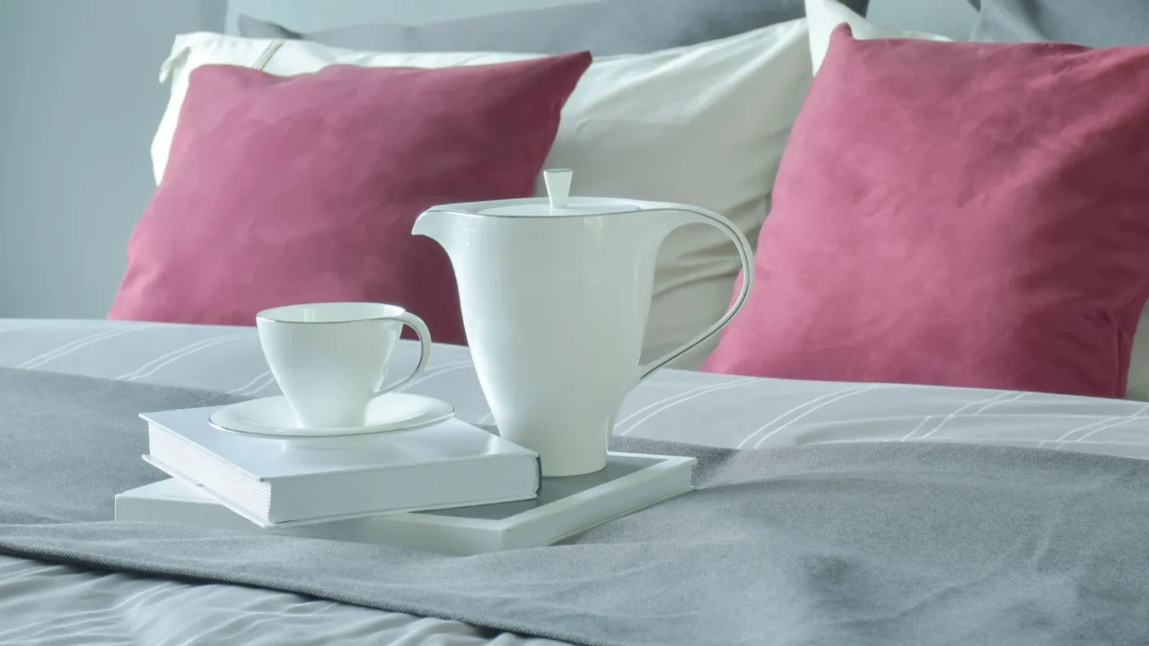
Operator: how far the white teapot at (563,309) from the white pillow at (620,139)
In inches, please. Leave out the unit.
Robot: 31.8
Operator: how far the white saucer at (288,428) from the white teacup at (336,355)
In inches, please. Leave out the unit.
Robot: 1.9
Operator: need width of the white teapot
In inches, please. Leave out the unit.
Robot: 7.1
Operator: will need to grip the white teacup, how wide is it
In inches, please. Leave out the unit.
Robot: 3.7
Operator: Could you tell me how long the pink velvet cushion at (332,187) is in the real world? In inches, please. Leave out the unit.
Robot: 18.3
